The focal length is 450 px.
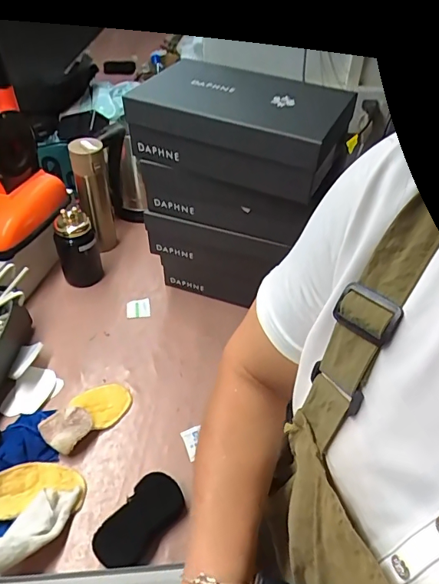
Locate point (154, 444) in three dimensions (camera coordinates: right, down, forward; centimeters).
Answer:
(-9.7, 22.8, 66.7)

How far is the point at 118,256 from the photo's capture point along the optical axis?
0.959m

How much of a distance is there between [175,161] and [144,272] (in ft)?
0.932

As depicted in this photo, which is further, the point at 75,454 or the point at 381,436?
the point at 75,454

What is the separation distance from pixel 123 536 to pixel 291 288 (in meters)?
0.419

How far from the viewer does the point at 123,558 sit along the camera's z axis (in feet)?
1.796

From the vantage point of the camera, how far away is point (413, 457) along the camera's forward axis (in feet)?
0.789

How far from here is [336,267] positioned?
0.288 m

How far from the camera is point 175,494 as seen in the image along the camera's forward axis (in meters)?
0.592

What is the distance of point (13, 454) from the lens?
2.048ft

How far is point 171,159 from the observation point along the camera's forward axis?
68.4cm

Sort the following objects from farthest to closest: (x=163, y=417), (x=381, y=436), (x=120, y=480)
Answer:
(x=163, y=417) > (x=120, y=480) > (x=381, y=436)

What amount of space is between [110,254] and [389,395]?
2.631 ft

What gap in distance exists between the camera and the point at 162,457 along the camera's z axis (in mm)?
650

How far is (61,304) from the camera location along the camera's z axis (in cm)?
86.5

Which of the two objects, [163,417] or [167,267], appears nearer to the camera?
[163,417]

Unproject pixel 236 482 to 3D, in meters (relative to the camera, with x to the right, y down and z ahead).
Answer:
(0.014, 0.159, 0.372)

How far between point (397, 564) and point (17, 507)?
516mm

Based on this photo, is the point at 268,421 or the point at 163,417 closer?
the point at 268,421

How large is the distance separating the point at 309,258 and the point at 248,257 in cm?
44.0

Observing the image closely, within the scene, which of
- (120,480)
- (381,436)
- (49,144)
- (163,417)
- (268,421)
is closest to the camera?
(381,436)

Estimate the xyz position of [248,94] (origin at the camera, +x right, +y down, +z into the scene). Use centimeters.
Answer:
(4.2, -28.9, 65.3)

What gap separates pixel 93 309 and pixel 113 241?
281 mm
